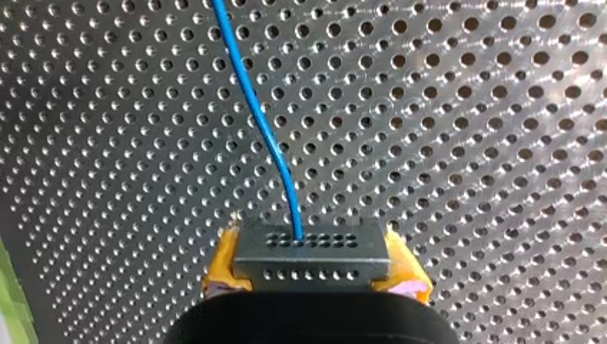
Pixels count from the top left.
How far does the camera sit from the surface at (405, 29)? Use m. Maybe 0.260 m.
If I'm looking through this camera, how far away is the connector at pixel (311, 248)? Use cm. Close to 11.4 cm.
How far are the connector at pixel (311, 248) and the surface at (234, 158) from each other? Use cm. It's about 22.3 cm.
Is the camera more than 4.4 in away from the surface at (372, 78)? yes
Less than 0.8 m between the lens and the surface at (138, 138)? yes
